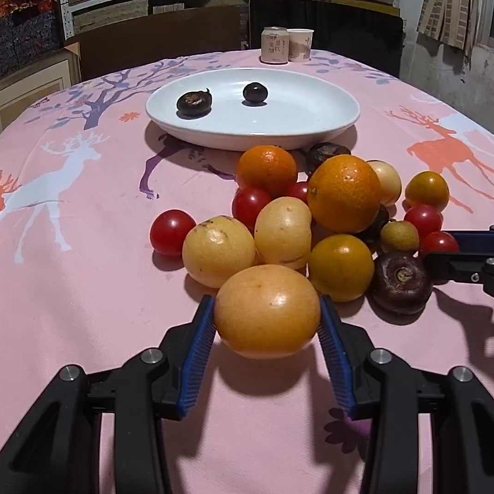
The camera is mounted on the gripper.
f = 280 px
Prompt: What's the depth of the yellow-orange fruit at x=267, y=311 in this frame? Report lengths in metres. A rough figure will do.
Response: 0.10 metres

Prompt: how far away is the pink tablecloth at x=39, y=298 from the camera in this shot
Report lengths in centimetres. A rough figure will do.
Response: 14 centimetres

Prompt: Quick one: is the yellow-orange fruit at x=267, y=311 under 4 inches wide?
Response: Yes

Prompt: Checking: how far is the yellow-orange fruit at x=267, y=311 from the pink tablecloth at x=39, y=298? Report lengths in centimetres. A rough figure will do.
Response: 16 centimetres

